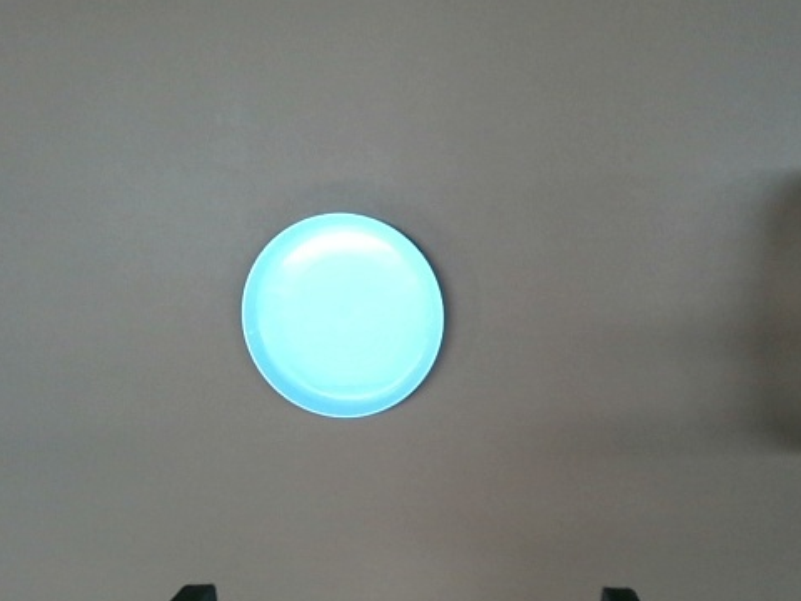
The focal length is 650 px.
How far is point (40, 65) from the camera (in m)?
0.574
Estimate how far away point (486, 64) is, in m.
0.554
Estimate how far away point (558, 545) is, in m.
0.633
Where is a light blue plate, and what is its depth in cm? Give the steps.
Location: (341, 296)
Edges: (342, 214), (342, 416)
Span in pixels = 416 - 214 = 202 px
Physical span ≈ 18.3 cm
Distance = focal length × physical span / span in pixels = 650 × 18.3 / 202 = 58.9 cm
